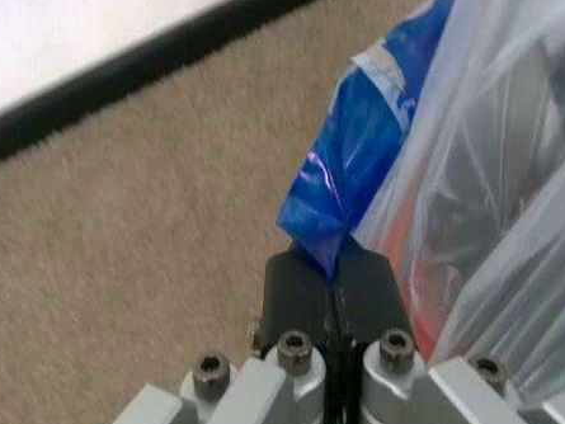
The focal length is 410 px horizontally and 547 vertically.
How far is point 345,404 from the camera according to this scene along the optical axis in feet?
0.34

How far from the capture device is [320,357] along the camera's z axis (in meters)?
0.10

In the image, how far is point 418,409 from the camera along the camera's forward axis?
83 mm

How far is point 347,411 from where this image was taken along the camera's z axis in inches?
4.03
